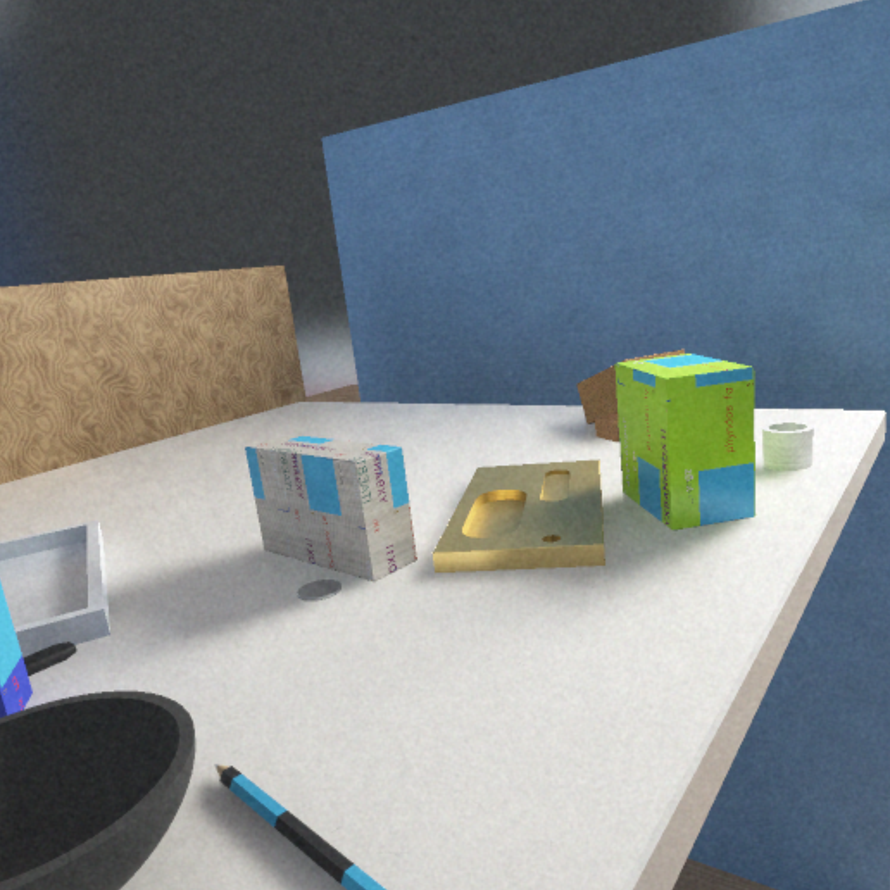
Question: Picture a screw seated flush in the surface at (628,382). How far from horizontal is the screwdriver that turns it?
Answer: about 0 degrees

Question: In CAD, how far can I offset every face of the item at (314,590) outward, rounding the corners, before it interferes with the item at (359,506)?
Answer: about 11mm

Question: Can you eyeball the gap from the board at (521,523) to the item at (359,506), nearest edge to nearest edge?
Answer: about 15mm

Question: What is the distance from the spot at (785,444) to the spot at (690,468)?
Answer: about 137mm

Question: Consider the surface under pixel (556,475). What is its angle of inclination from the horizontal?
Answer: about 5 degrees

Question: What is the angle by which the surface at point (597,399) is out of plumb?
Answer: about 0 degrees

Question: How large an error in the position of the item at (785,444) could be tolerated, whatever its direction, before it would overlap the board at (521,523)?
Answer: about 124mm

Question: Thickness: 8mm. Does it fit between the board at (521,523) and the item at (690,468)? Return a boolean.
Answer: true

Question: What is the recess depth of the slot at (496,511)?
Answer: about 8mm

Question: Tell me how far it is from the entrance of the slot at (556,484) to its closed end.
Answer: about 3mm

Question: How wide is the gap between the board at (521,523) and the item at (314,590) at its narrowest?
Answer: about 54mm

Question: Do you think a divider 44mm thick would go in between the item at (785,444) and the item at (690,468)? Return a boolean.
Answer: true

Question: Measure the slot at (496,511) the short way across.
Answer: about 36mm

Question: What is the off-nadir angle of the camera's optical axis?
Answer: about 77 degrees

